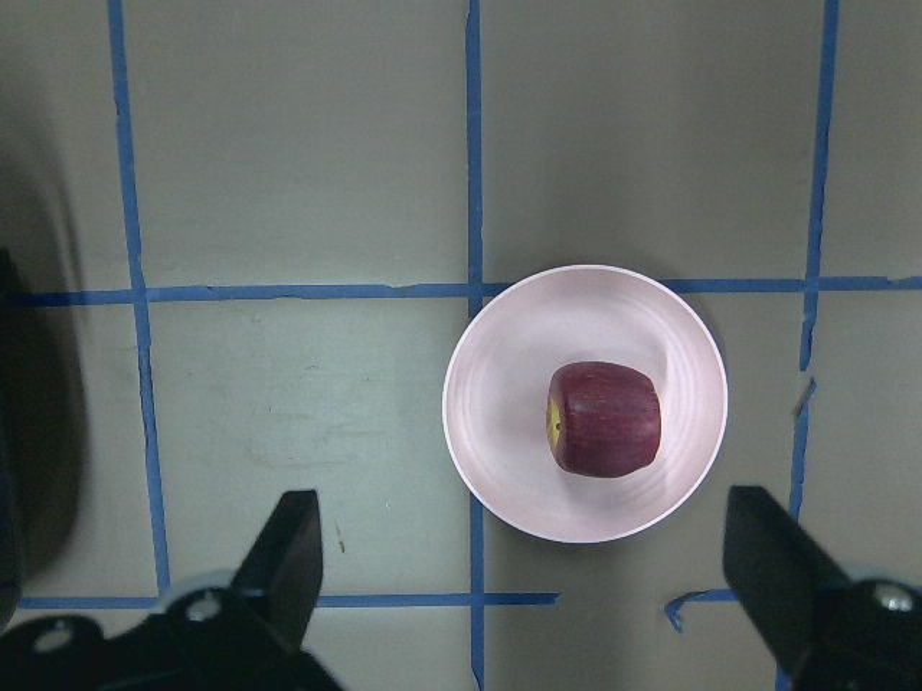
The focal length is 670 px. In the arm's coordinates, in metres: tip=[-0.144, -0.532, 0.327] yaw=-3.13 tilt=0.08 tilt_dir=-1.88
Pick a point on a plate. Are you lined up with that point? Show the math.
Plate: at (565, 315)
Going straight down, the gripper lands at: (488, 340)
Offset right in the picture ≈ 0.055 m
Offset up in the picture ≈ 0.015 m
Picture right, in the arm's axes = (cos(yaw), sin(yaw)) = (cos(-3.13), sin(-3.13)) = (-1.000, -0.012)
Picture up, in the arm's axes = (-sin(yaw), cos(yaw)) = (0.012, -1.000)
Move = offset right · picture right + offset up · picture up = 0.055 · (-1.000, -0.012) + 0.015 · (0.012, -1.000) = (-0.055, -0.016) m
Target = tip + move = (-0.144, -0.532) + (-0.055, -0.016) = (-0.199, -0.548) m
Distance to move = √((-0.055)² + (-0.016)²) = 0.057 m
Lined up (within 0.02 m)? 0.057 ≥ 0.02, so no
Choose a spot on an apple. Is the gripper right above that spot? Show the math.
Apple: at (602, 403)
Going straight down, the gripper lands at: (488, 340)
Offset right in the picture ≈ 0.069 m
Offset up in the picture ≈ -0.032 m
Picture right, in the arm's axes = (cos(yaw), sin(yaw)) = (cos(-3.13), sin(-3.13)) = (-1.000, -0.012)
Picture up, in the arm's axes = (-sin(yaw), cos(yaw)) = (0.012, -1.000)
Move = offset right · picture right + offset up · picture up = 0.069 · (-1.000, -0.012) + (-0.032) · (0.012, -1.000) = (-0.069, 0.031) m
Target = tip + move = (-0.144, -0.532) + (-0.069, 0.031) = (-0.213, -0.501) m
Distance to move = √((-0.069)² + 0.031²) = 0.076 m
Lined up (within 0.02 m)? 0.076 ≥ 0.02, so no
